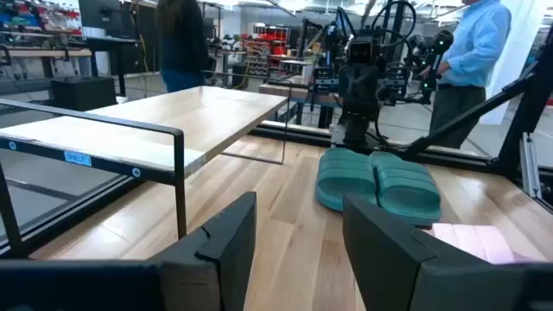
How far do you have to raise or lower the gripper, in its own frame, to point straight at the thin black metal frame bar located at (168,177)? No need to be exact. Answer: Move 3 cm down.
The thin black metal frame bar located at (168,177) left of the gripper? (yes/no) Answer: yes
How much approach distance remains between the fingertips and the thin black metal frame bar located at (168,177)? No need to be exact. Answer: Around 9 cm forward.
